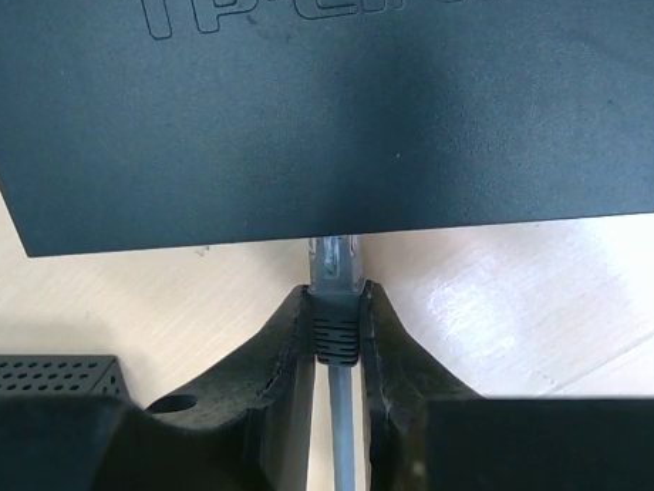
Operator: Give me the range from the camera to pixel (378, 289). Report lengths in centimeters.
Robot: 13.8 centimeters
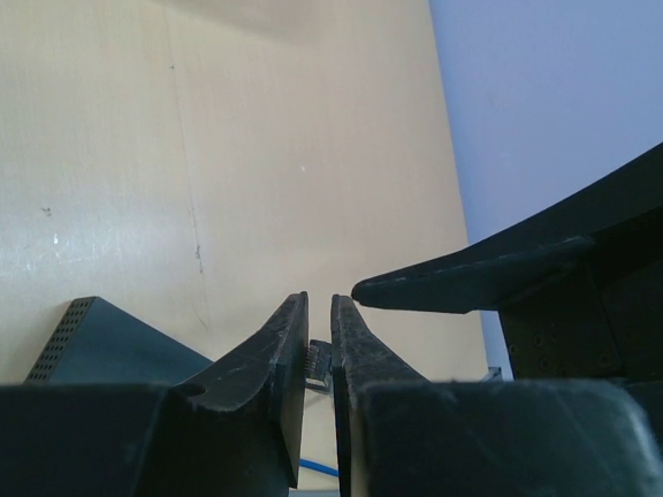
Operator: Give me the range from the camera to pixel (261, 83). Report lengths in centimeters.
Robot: 40.9 centimeters
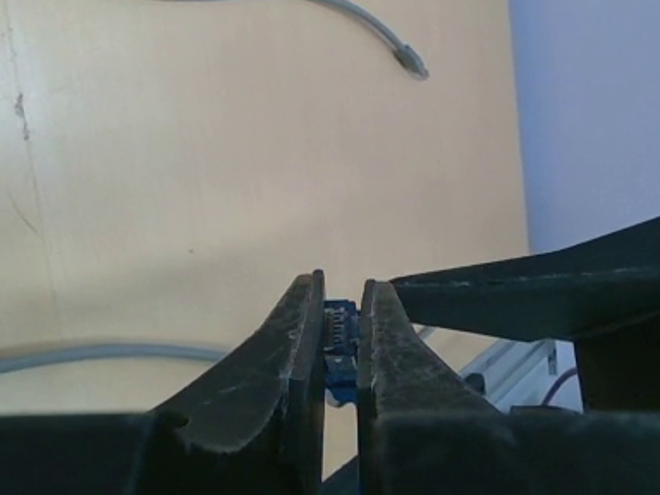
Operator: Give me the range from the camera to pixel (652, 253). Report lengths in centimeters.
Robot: 15.9 centimeters
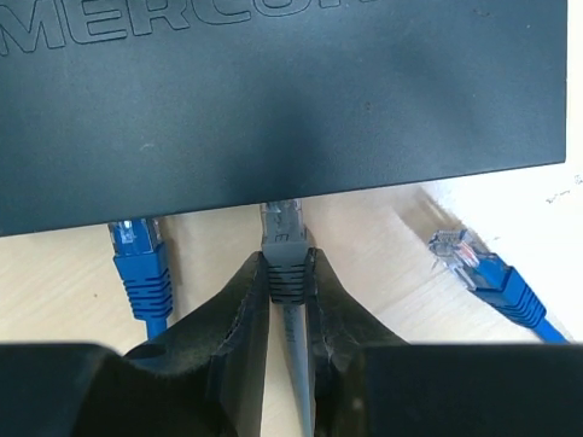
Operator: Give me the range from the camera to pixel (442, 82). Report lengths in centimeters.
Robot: 11.0 centimeters
